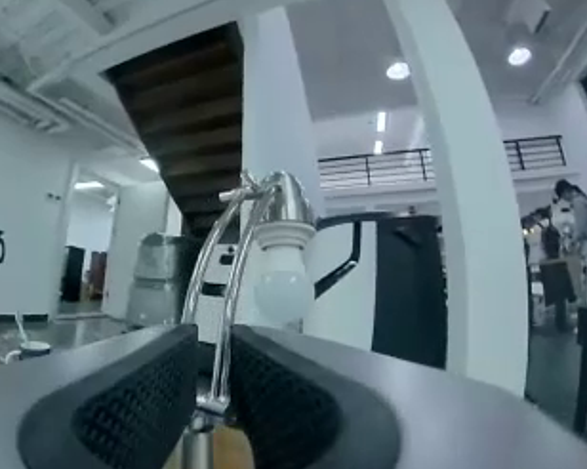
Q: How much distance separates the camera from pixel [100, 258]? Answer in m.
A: about 3.23 m
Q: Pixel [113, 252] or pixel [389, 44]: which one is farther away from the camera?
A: pixel [389, 44]
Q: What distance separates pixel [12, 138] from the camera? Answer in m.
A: about 1.89 m
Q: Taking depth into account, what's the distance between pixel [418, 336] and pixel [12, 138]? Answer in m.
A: about 3.62 m
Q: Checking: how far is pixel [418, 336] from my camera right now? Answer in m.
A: about 1.24 m
